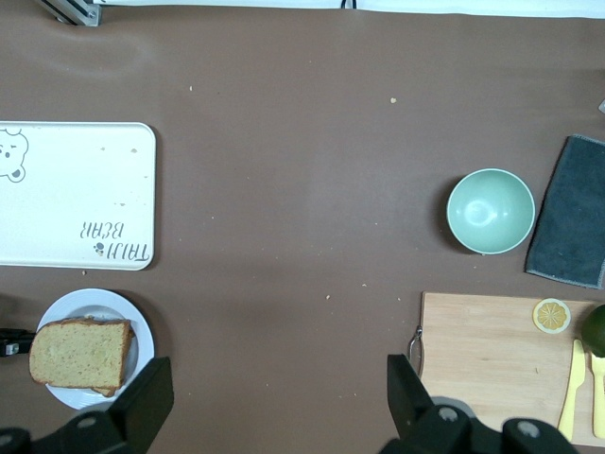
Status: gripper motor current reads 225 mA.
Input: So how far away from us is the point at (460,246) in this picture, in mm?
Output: 624 millimeters
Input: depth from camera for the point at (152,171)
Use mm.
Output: 658 millimeters
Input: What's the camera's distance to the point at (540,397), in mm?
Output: 605 millimeters
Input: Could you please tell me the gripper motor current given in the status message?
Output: The gripper motor current is 225 mA.
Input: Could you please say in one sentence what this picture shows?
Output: The picture shows a brown table seen from above, set with bread on a plate, a tray, a bowl, a cloth and a cutting board with food and utensils.
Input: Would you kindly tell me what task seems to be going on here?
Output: Possibly food preparation or table tidying.
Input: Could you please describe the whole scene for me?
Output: A brown tabletop holds a white tray with a bear print, a plate with sliced bread, a green bowl and a dark folded cloth. At the lower right, a wooden cutting board carries a cut lemon, a dark green round item and yellow-handled utensils. Black gripper parts are visible along the bottom edge, and some crumbs are scattered on the table.
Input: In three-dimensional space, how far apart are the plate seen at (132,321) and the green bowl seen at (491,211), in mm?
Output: 642 millimeters
